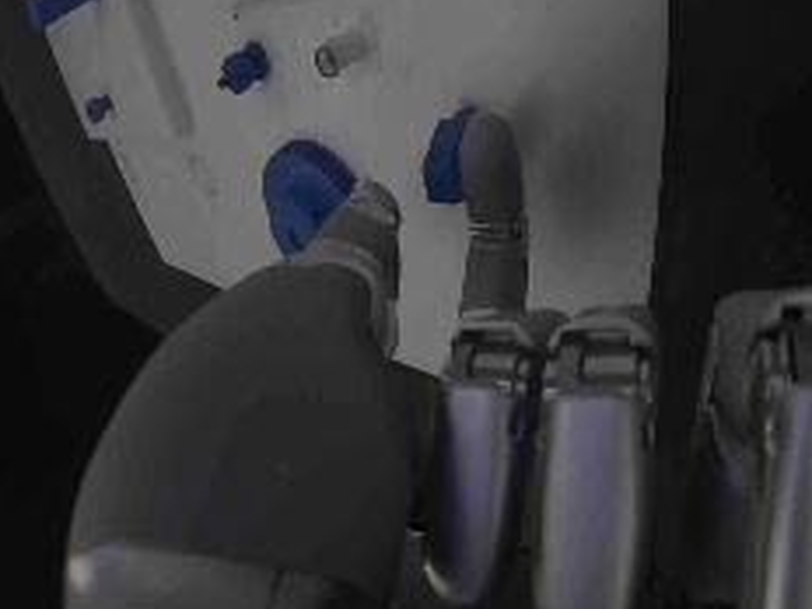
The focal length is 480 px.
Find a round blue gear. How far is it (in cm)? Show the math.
Location: (302, 183)
Opposite edges: (271, 223), (331, 151)
Span in pixels = √((331 - 271)² + (223 - 151)²) = 94 px
True span ≈ 4.3 cm
Depth = focal length · true span / span in pixels = 480 · 4.3 / 94 = 22.0 cm
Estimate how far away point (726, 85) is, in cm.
10.8
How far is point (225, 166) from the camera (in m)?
0.258
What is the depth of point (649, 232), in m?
0.138
